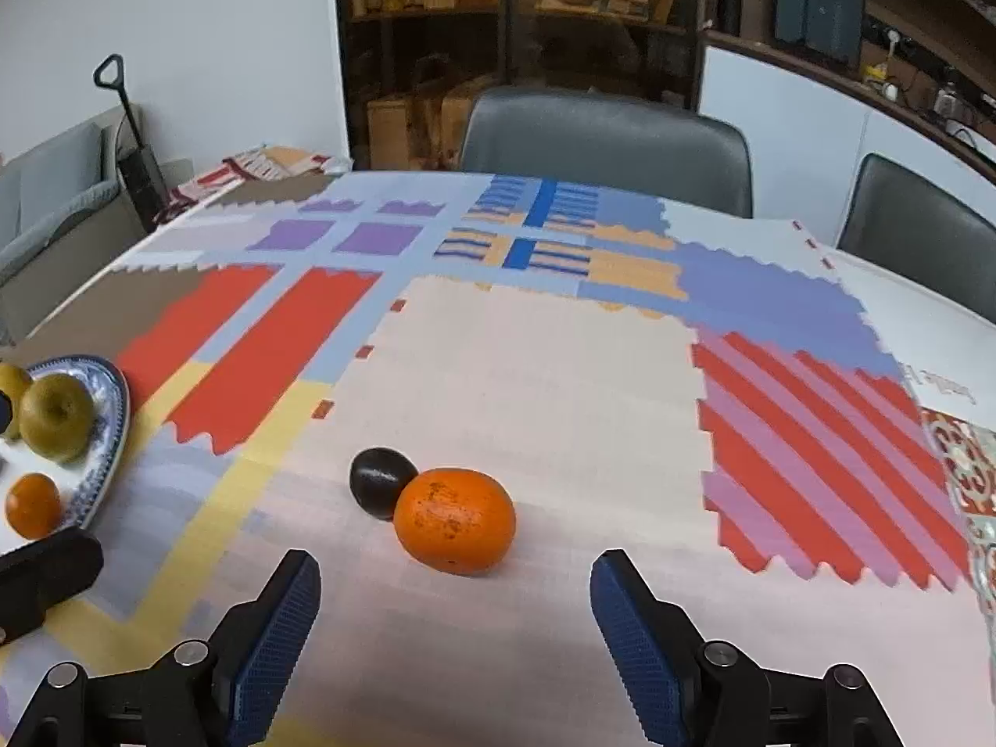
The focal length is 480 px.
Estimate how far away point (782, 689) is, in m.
0.064
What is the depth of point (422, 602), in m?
0.166
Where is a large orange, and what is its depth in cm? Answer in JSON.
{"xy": [454, 517], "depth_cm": 14.9}
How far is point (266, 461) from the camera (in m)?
0.213
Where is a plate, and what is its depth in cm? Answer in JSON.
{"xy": [85, 479], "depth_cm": 19.2}
